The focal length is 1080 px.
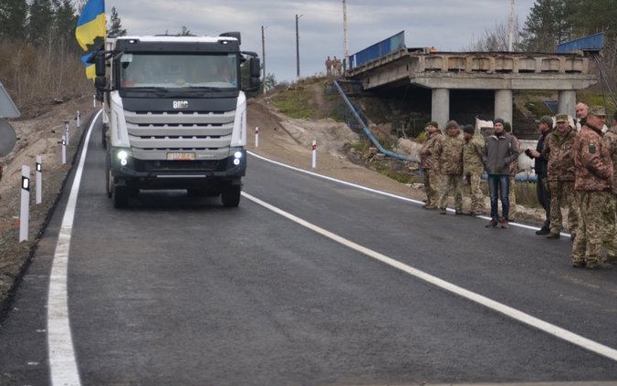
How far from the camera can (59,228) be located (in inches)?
661

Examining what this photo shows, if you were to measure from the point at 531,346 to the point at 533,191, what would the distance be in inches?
888

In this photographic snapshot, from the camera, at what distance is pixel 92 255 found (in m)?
13.7

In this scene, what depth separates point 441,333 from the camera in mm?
9082

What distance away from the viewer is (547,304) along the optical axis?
1061 centimetres

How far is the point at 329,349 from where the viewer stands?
332 inches

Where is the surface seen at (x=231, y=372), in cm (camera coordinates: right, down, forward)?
(-54, 126, 764)

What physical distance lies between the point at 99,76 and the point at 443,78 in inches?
992

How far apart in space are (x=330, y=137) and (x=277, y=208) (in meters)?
27.7

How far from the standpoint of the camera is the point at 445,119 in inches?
1687

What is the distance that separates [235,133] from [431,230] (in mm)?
4313

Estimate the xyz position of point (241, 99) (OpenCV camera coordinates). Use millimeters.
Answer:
(-1215, -1687, 19562)

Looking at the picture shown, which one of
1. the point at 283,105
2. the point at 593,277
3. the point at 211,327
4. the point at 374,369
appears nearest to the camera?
the point at 374,369

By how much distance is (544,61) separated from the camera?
43.4m

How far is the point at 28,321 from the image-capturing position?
30.7ft

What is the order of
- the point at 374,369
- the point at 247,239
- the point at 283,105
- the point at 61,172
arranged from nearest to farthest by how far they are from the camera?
the point at 374,369 < the point at 247,239 < the point at 61,172 < the point at 283,105

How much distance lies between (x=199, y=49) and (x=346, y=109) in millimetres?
34221

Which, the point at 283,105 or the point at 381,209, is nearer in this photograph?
the point at 381,209

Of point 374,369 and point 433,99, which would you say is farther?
point 433,99

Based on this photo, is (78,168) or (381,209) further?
(78,168)

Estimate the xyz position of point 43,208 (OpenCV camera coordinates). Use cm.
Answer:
(-506, 30, 2066)

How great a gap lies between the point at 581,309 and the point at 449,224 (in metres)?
8.17

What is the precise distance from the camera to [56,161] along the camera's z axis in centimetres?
3656
